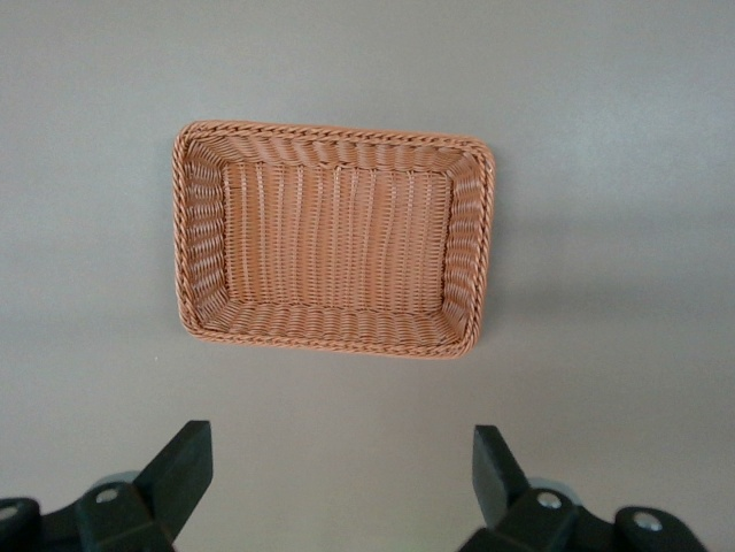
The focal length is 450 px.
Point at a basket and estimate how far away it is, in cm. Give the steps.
Location: (330, 238)
Edge pixels: (174, 229), (488, 249)
Size in the image = √((488 - 174)² + (249 - 229)²) = 315 px
Real size ≈ 34.6 cm
Depth = focal length · real size / size in the image = 450 · 34.6 / 315 = 49.4 cm
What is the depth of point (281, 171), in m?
0.53
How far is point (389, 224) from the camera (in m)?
0.54
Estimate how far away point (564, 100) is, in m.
0.51
